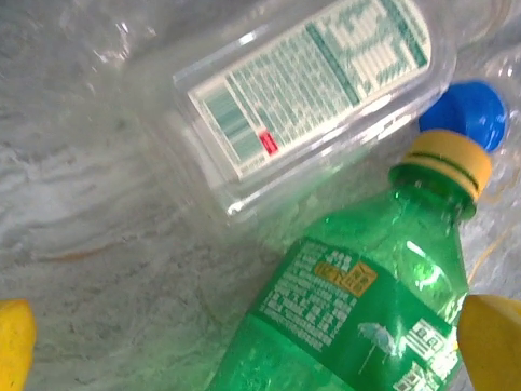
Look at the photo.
(1) Would 'it's to the left of the white-labelled bottle at 252,108' be a correct hint for locating the green bottle at 346,339 in this photo?
Solution: no
(2) From the camera's spot, on which side of the white-labelled bottle at 252,108 should I tell someone to look for the green bottle at 346,339, right or left?
Solution: right
